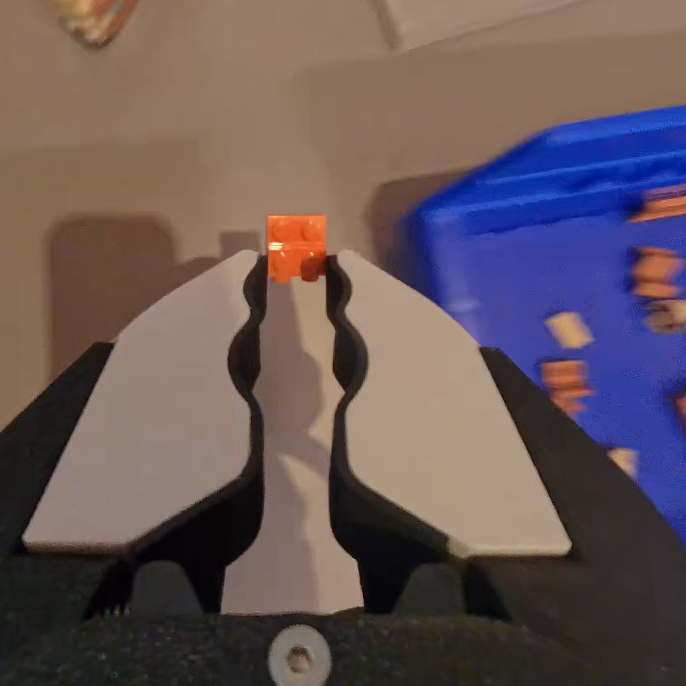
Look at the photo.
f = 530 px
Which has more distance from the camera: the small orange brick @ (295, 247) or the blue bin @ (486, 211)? blue bin
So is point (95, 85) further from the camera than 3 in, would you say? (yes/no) Yes.
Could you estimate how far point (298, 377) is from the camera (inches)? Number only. 8.7
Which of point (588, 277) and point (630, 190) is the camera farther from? point (588, 277)
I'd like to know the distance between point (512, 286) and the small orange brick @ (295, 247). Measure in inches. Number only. 5.5
